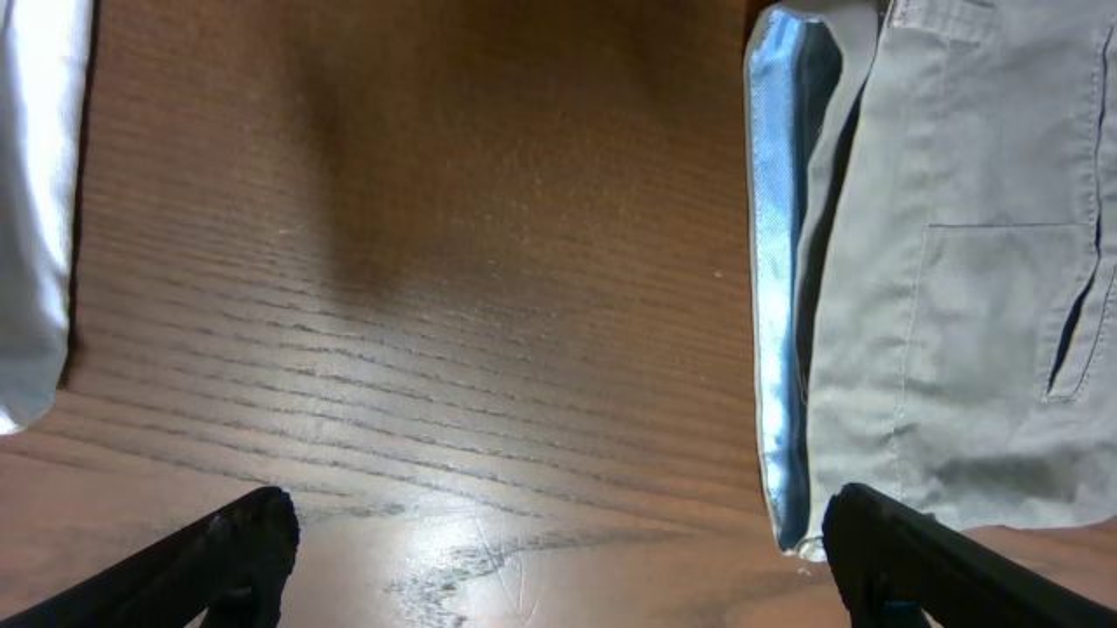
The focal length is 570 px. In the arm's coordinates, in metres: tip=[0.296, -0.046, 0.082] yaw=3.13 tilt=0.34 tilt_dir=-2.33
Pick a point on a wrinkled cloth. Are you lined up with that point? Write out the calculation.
Wrinkled cloth: pixel (44, 206)
Spot straight below the gripper: (491, 359)
Offset right in the picture ≈ -0.117 m
Offset up in the picture ≈ 0.049 m
Picture right, in the arm's axes = (cos(yaw), sin(yaw)) = (cos(3.13), sin(3.13)) = (-1.000, 0.012)
Picture up, in the arm's axes = (-sin(yaw), cos(yaw)) = (-0.012, -1.000)
Move = offset right * picture right + offset up * picture up = -0.117 * (-1.000, 0.012) + 0.049 * (-0.012, -1.000) = (0.116, -0.050) m
New position = tip + move = (0.296, -0.046) + (0.116, -0.050) = (0.412, -0.096) m
Length of the move = sqrt(0.116^2 + (-0.050)^2) = 0.126 m
Lined up (within 0.02 m)? 0.126 >= 0.02, so no
